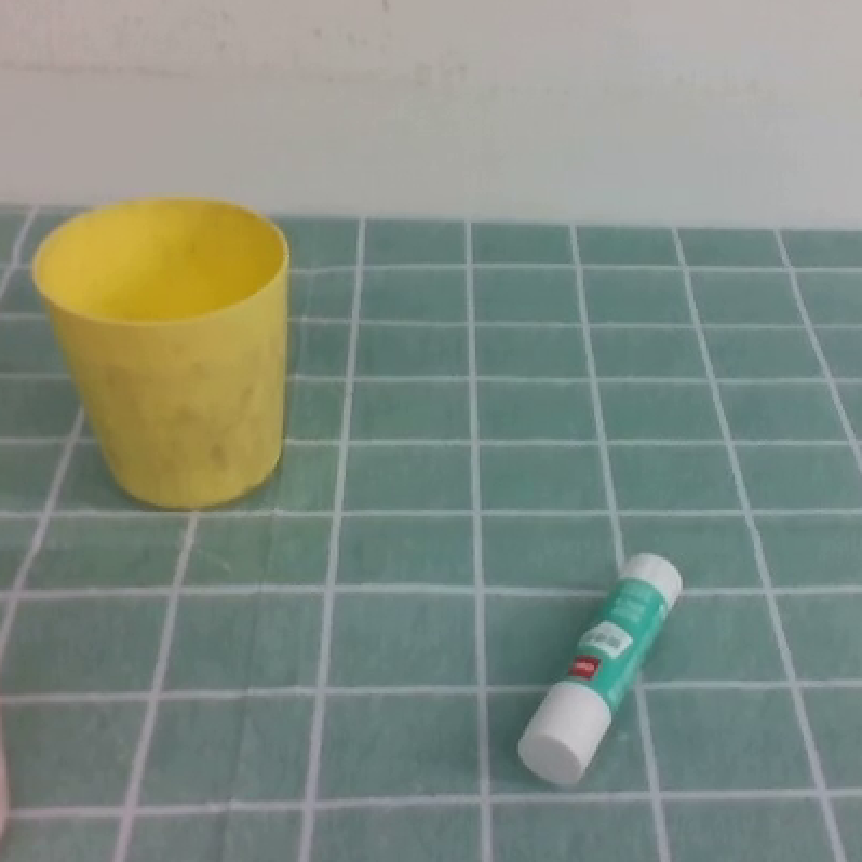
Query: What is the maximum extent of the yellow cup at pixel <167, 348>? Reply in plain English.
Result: It's about 10.8 centimeters long.
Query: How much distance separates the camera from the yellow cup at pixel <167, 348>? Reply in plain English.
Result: That's 41.5 centimeters.
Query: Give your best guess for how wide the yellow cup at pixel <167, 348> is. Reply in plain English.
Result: My estimate is 7.1 centimeters.
